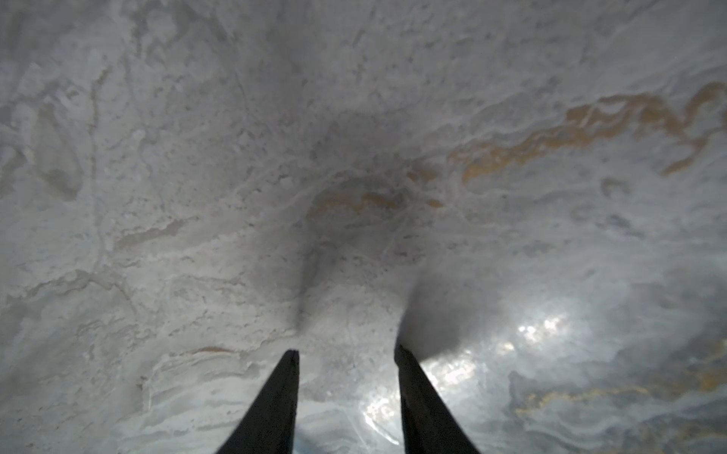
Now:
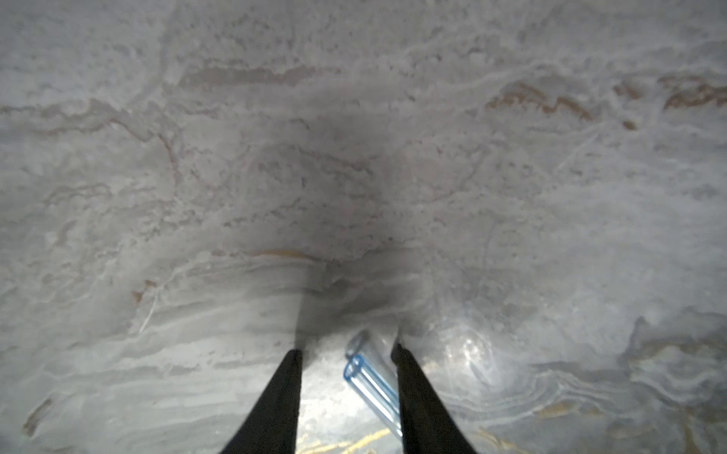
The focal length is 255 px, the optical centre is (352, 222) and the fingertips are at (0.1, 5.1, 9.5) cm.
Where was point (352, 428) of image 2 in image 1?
out of view
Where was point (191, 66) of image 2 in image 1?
[115, 237]
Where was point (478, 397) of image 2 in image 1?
[386, 448]
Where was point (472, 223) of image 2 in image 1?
[330, 310]
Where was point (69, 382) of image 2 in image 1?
[125, 442]
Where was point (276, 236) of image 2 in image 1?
[201, 338]
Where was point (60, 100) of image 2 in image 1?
[62, 273]
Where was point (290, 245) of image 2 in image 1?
[212, 343]
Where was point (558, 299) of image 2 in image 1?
[425, 362]
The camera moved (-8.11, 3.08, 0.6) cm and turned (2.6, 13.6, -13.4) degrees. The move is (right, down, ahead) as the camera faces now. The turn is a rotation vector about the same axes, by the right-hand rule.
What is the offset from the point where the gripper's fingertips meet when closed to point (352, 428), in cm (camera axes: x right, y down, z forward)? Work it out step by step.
Match in image 1: out of view, so can't triangulate
Depth: about 10.2 cm
Right of the camera: about 0.0 cm
Down from the camera: about 7.8 cm
Offset = (right, down, depth) - fingertips = (0.0, 7.8, 10.2) - (0.1, 5.1, 9.5) = (-0.1, 2.7, 0.7) cm
Would closing now pinch that exact spot? no
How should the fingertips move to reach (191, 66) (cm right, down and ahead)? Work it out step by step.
Match in image 1: (115, 237)
Lens distortion: small
Without the rotation = (115, 237) rotated by (-2.6, -13.6, 13.4) degrees = (-29, 173)
Disparity in x = -29 - 191 = -220 px
Pixels from centre = -29 - 352 = -381 px
Depth = (focal length * move right - pixels from centre * move ahead) / disparity = (255 * (-8.11) - (-381) * 0.6) / (-220) = (-2068.05 - (-228.6)) / (-220) = -1839.45 / (-220) = 8.4 cm
Right of the camera: about -5.3 cm
Down from the camera: about -4.8 cm
Offset = (right, down, depth) - fingertips = (-5.3, -4.8, 8.4) - (0.1, 5.1, 9.5) = (-5.4, -9.9, -1.1) cm
Would closing now pinch that exact spot? no
